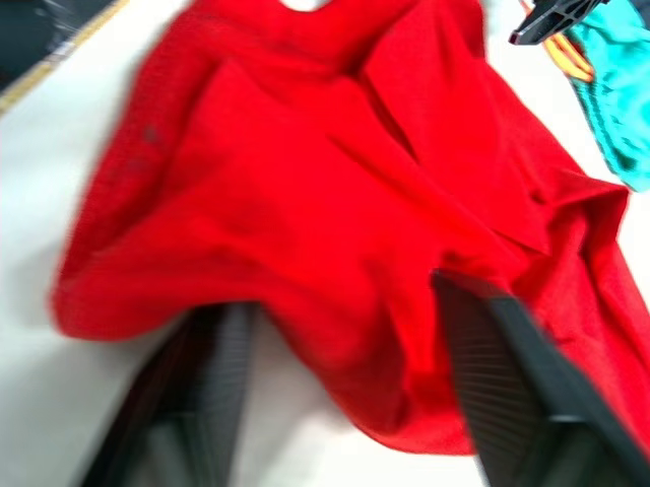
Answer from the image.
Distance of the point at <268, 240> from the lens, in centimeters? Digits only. 8.0
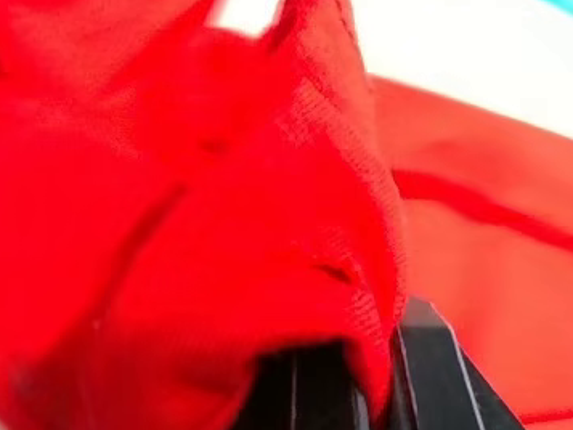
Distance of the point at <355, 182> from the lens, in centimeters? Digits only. 7.6
